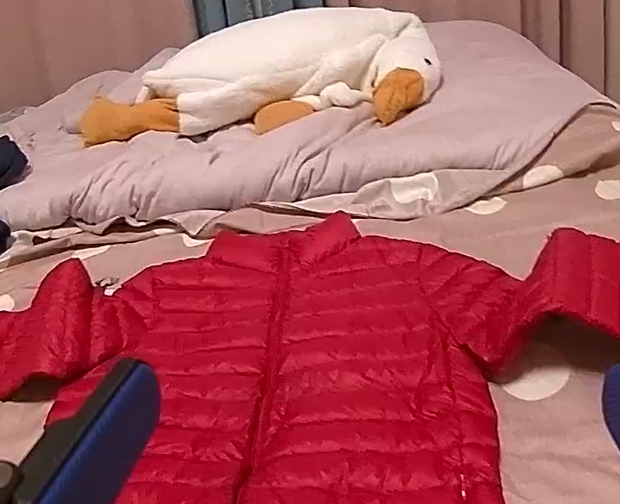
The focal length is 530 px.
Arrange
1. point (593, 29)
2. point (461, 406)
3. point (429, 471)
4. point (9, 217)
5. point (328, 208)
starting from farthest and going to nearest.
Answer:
point (593, 29)
point (9, 217)
point (328, 208)
point (461, 406)
point (429, 471)

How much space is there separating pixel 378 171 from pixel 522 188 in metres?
0.202

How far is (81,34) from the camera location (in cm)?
143.6

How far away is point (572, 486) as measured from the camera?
318 mm

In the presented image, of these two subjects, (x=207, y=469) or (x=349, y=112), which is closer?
(x=207, y=469)

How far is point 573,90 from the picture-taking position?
0.839m

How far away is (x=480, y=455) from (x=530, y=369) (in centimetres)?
11.6

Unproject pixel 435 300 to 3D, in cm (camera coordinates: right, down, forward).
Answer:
(11.9, 4.7, 49.9)

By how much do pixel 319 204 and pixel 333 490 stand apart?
442 mm

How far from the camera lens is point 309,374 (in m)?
0.439

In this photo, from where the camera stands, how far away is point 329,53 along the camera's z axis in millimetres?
884

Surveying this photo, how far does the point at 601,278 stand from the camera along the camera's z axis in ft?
1.289

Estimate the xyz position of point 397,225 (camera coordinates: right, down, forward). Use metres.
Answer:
(0.110, -0.033, 0.660)

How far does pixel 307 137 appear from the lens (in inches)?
30.63

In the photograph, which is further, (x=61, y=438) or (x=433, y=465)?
(x=433, y=465)

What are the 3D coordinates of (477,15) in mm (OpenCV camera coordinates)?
(466, -675, 1352)

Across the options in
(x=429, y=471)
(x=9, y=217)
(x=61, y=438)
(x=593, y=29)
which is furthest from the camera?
(x=593, y=29)

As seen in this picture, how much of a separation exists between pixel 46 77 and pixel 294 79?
1069 mm

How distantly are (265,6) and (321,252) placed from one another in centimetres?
103.3

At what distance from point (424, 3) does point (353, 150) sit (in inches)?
33.06

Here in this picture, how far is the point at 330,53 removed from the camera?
2.898ft

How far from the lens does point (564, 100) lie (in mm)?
792

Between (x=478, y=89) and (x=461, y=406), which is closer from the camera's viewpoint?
(x=461, y=406)
